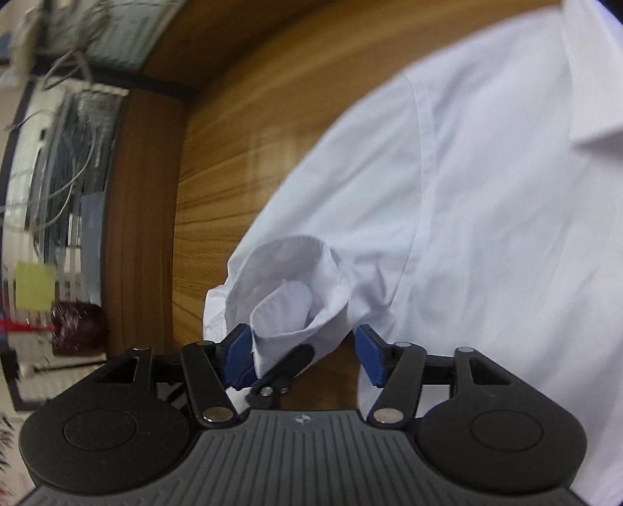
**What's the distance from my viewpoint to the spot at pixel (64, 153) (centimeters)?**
35.7

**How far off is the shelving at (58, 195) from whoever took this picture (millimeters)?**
373

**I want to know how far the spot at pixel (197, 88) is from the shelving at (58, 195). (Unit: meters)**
0.327

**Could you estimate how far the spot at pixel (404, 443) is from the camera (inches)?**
1.9

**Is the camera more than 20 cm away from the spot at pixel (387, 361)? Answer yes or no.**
no

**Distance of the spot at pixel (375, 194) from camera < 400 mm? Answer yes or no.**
yes

